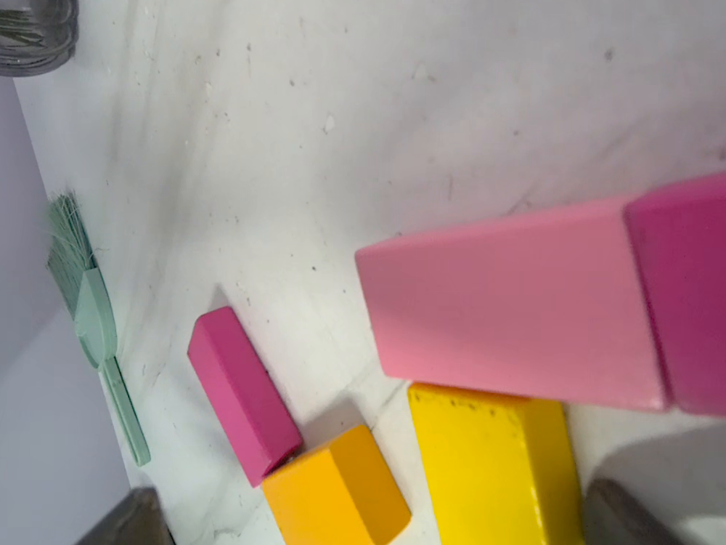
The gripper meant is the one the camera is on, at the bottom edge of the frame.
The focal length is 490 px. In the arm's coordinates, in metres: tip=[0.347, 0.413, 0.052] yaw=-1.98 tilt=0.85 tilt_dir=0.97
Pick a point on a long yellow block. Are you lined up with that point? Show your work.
Long yellow block: at (504, 523)
Spot straight below the gripper: (437, 461)
Gap right in the picture: about 0.017 m
Gap up in the picture: about -0.004 m
Picture right, in the arm's axes = (cos(yaw), sin(yaw)) = (cos(-1.98), sin(-1.98)) = (-0.398, -0.917)
Picture up, in the arm's axes = (-sin(yaw), cos(yaw)) = (0.917, -0.398)
Move = gap right * picture right + gap up * picture up = 0.017 * (-0.398, -0.917) + (-0.004) * (0.917, -0.398) = (-0.010, -0.014) m
Goal = tip + move = (0.347, 0.413) + (-0.010, -0.014) = (0.337, 0.399) m
Length of the move = sqrt((-0.010)^2 + (-0.014)^2) = 0.017 m
Lined up (within 0.02 m)? 0.017 < 0.02, so yes
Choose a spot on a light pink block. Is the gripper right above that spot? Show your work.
Light pink block: at (504, 312)
Spot straight below the gripper: (437, 461)
Gap right in the picture: about 0.013 m
Gap up in the picture: about 0.040 m
Picture right, in the arm's axes = (cos(yaw), sin(yaw)) = (cos(-1.98), sin(-1.98)) = (-0.398, -0.917)
Picture up, in the arm's axes = (-sin(yaw), cos(yaw)) = (0.917, -0.398)
Move = gap right * picture right + gap up * picture up = 0.013 * (-0.398, -0.917) + 0.040 * (0.917, -0.398) = (0.032, -0.028) m
Goal = tip + move = (0.347, 0.413) + (0.032, -0.028) = (0.379, 0.385) m
Length of the move = sqrt(0.032^2 + (-0.028)^2) = 0.043 m
Lined up (within 0.02 m)? 0.043 >= 0.02, so no
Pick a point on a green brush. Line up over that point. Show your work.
Green brush: at (94, 305)
Spot straight below the gripper: (437, 461)
Gap right in the picture: about -0.325 m
Gap up in the picture: about -0.083 m, after correcting for the viewing angle (in raw pixels, the point is above the landing spot)
Picture right, in the arm's axes = (cos(yaw), sin(yaw)) = (cos(-1.98), sin(-1.98)) = (-0.398, -0.917)
Picture up, in the arm's axes = (-sin(yaw), cos(yaw)) = (0.917, -0.398)
Move = gap right * picture right + gap up * picture up = -0.325 * (-0.398, -0.917) + (-0.083) * (0.917, -0.398) = (0.053, 0.331) m
Goal = tip + move = (0.347, 0.413) + (0.053, 0.331) = (0.400, 0.744) m
Length of the move = sqrt(0.053^2 + 0.331^2) = 0.335 m
Already lined up (within 0.02 m)? 0.335 >= 0.02, so no
